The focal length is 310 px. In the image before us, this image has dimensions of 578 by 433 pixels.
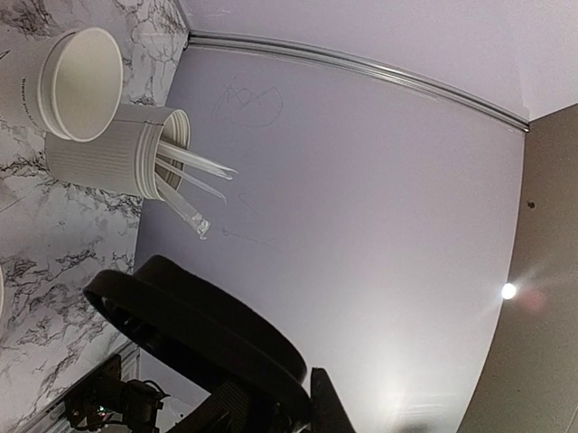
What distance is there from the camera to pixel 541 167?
163.7cm

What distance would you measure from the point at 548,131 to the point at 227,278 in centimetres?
225.2

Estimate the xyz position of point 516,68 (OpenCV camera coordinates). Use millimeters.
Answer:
(489, -341, 490)

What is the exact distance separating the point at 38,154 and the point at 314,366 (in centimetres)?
67.8

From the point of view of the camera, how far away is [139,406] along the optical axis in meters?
0.394

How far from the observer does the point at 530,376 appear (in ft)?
4.404

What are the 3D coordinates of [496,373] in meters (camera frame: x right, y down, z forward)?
(1.433, 1.076, 1.657)

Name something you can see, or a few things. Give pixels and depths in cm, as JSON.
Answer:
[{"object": "tub", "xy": [108, 153], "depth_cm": 26.9}]

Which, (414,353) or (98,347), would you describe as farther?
(414,353)

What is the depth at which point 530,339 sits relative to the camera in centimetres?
146.2

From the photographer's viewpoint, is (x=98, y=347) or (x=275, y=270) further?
(x=275, y=270)

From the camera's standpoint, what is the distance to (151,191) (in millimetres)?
296

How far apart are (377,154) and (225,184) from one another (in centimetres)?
35.3

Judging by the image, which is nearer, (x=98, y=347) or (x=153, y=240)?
(x=98, y=347)

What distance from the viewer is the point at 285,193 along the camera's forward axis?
666 millimetres

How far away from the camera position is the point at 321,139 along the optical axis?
0.670 m

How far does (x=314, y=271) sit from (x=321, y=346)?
18.1 centimetres

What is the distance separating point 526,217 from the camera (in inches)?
70.46
